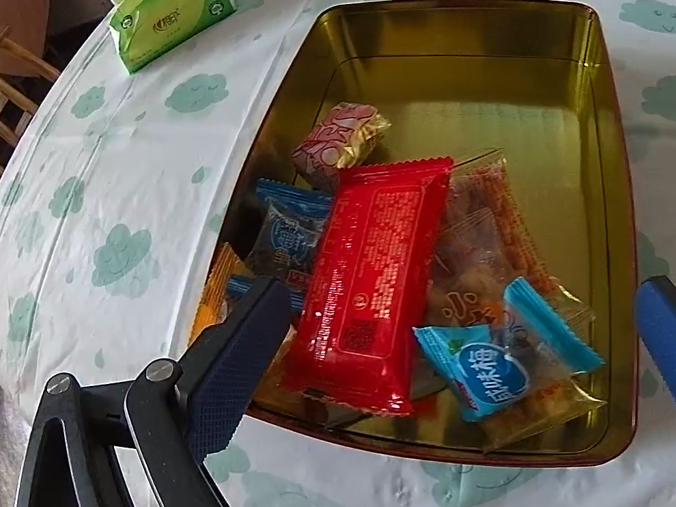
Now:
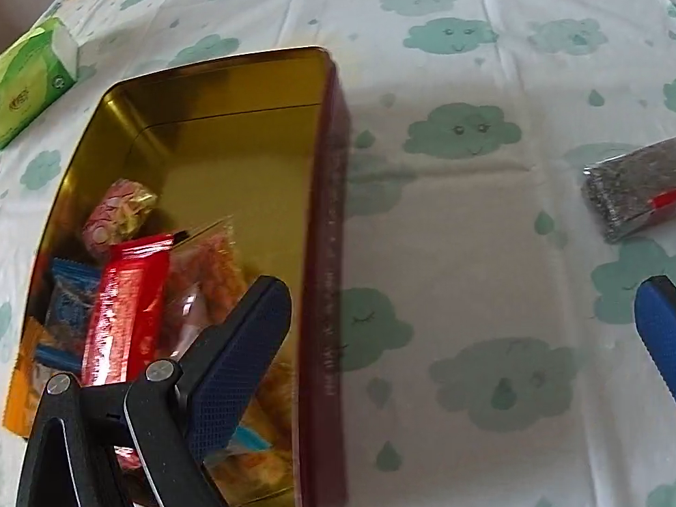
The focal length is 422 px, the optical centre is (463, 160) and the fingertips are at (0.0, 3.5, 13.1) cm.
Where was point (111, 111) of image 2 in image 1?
[325, 33]
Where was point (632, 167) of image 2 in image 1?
out of view
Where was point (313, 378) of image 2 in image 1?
[632, 307]
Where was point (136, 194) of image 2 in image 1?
[372, 118]
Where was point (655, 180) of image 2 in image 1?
out of view
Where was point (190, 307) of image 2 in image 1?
[480, 233]
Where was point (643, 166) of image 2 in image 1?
out of view
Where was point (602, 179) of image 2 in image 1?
out of view
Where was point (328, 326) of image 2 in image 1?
[633, 259]
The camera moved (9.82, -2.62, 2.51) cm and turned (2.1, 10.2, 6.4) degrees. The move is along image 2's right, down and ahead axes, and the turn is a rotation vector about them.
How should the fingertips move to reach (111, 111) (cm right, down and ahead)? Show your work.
Same point in image 1: (325, 33)
Lens distortion: too large to triangulate
Depth by eye ≈ 21.1 cm
Right of the camera ≈ -24.0 cm
Down from the camera ≈ -3.3 cm
From the fingertips = (right, down, depth) - fingertips = (-24.0, -3.3, 21.1) - (0.0, 3.5, 13.1) = (-24.0, -6.8, 8.0) cm
Would closing now pinch that exact spot? no
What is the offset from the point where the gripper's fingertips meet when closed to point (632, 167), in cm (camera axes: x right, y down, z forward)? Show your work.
Same point in image 1: out of view, so can't triangulate
Depth by eye ≈ 20.2 cm
Right of the camera ≈ 8.6 cm
Down from the camera ≈ 0.4 cm
From the fingertips = (right, down, depth) - fingertips = (8.6, 0.4, 20.2) - (0.0, 3.5, 13.1) = (8.6, -3.1, 7.1) cm
Would closing now pinch that exact spot? no
